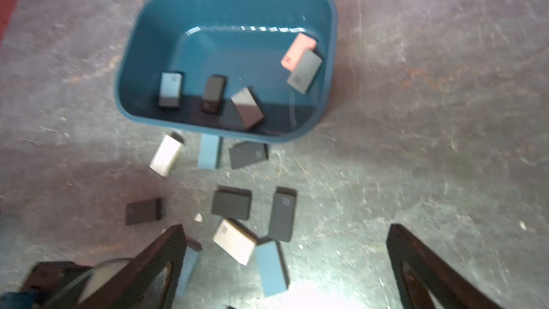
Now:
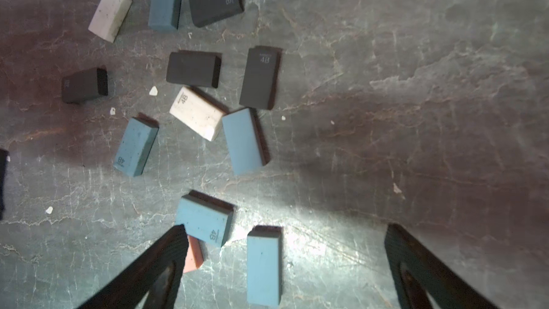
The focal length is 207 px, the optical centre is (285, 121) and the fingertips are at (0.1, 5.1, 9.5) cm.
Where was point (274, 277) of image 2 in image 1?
out of view
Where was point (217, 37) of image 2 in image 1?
[249, 177]
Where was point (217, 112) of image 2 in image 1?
[250, 242]
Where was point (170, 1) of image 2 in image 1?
[214, 151]
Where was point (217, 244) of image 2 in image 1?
out of view
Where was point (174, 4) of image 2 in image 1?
[217, 153]
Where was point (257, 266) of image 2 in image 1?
out of view
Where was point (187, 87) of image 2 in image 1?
[227, 219]
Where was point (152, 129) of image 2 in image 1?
[198, 253]
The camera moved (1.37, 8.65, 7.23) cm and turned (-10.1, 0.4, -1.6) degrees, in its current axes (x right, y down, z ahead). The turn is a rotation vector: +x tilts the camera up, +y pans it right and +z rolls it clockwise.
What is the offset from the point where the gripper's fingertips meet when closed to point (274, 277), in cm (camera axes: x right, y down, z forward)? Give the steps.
Match in image 1: out of view, so can't triangulate
Depth by eye ≈ 15.0 cm
Right of the camera ≈ -0.8 cm
Down from the camera ≈ 10.5 cm
From the fingertips = (right, down, depth) - fingertips = (-0.8, 10.5, 15.0) - (0.1, 5.1, 9.5) = (-0.9, 5.4, 5.5) cm
Would closing now pinch that exact spot? no
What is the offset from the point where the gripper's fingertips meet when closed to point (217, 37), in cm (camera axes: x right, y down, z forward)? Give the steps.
Match in image 1: (249, 177)
Lens distortion: small, but non-square pixels can throw off triangulation
Depth by eye ≈ 18.4 cm
Right of the camera ≈ -6.0 cm
Down from the camera ≈ -7.0 cm
From the fingertips = (right, down, depth) - fingertips = (-6.0, -7.0, 18.4) - (0.1, 5.1, 9.5) = (-6.1, -12.1, 8.9) cm
Would closing now pinch that exact spot? no
